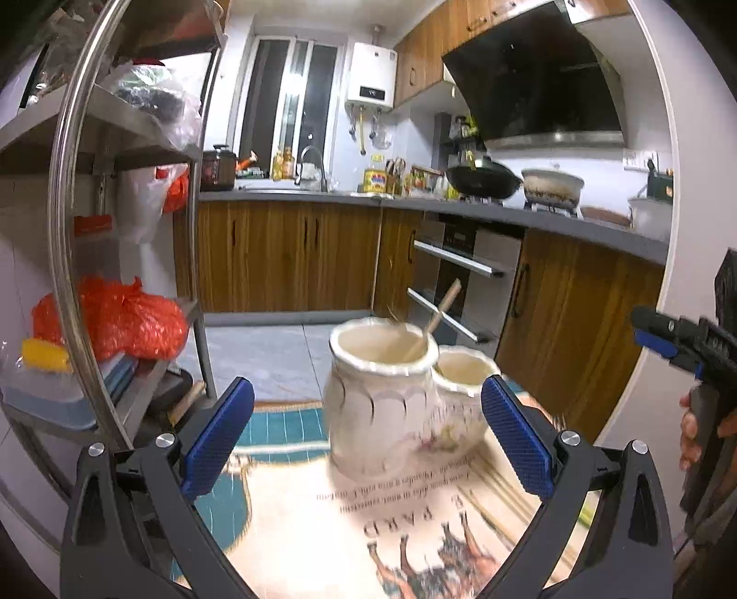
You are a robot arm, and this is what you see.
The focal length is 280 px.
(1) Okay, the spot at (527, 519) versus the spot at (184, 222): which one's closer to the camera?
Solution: The spot at (527, 519)
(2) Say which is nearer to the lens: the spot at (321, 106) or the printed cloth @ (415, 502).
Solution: The printed cloth @ (415, 502)
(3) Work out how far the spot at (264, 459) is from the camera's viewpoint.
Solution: 23.3 cm
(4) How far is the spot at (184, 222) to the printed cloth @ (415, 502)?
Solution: 161.5 cm
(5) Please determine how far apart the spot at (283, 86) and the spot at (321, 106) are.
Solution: 36.3 cm
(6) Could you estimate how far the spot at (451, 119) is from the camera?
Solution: 164.5 cm
